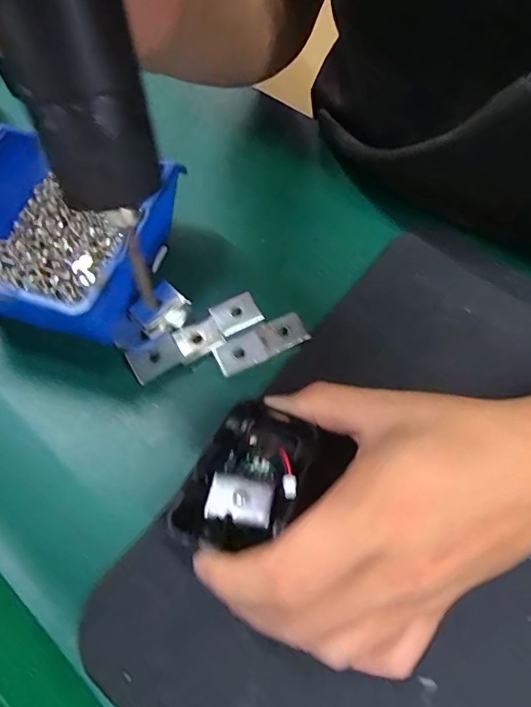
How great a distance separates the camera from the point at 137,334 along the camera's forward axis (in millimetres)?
257

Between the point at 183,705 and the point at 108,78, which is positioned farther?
the point at 183,705

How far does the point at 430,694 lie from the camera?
181mm

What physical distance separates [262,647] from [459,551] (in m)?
0.10

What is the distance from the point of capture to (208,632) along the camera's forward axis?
0.621ft

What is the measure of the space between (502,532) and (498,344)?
13.1cm

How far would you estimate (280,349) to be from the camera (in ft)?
0.82

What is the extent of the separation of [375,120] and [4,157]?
23.1cm

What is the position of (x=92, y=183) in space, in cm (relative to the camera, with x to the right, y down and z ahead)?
(-5.1, -5.0, 12.9)

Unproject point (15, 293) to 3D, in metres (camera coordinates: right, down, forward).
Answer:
(-0.113, -0.027, 0.200)

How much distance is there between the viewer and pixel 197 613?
19.3cm

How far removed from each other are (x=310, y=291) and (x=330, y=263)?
0.03m

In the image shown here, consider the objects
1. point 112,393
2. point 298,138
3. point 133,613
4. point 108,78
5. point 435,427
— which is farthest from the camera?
point 298,138

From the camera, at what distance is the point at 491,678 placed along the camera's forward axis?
7.22 inches

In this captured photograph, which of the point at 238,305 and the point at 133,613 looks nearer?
the point at 133,613

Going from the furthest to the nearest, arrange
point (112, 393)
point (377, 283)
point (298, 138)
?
point (298, 138)
point (377, 283)
point (112, 393)

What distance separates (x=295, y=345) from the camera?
0.25 meters

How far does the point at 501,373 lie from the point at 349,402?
0.356 feet

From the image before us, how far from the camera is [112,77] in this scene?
4.70 inches

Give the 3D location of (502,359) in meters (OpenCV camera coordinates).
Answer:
(0.135, 0.003, 0.250)

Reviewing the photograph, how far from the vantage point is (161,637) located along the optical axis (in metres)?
0.19

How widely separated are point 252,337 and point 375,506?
130 mm

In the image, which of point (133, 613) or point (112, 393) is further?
point (112, 393)
